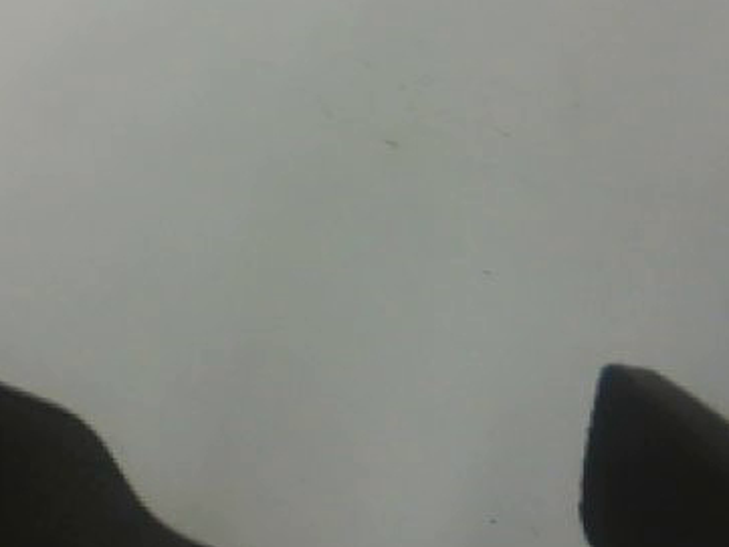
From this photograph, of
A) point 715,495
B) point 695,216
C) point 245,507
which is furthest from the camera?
point 695,216

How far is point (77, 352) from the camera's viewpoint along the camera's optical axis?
0.376 m

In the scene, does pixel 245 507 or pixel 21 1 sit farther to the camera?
pixel 21 1

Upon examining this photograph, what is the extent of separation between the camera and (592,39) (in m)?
0.418

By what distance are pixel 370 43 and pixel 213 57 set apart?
0.067m

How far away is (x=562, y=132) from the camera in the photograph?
15.92 inches

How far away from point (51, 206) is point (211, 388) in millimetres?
100

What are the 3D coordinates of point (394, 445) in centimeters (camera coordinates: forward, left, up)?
(36.5, -1.0, -6.0)

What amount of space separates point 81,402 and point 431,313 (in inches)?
5.23

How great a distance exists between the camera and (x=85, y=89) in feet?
1.349

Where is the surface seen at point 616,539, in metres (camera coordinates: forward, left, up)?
(0.118, -0.028, -0.029)

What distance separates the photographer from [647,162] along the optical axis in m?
0.400

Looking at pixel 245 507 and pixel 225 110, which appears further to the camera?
pixel 225 110

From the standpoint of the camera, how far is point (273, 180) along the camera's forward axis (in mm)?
398

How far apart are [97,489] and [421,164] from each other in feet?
0.564

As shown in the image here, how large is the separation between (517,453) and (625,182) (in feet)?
0.372

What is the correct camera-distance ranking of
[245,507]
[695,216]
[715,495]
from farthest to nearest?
[695,216]
[245,507]
[715,495]

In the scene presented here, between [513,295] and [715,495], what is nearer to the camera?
[715,495]

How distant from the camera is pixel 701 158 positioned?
40.1cm

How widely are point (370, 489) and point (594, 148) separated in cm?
15.8

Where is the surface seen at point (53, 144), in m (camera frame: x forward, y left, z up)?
(0.403, 0.127, 0.053)

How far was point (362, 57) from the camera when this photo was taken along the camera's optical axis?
416 mm

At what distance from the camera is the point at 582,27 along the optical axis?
0.420 metres
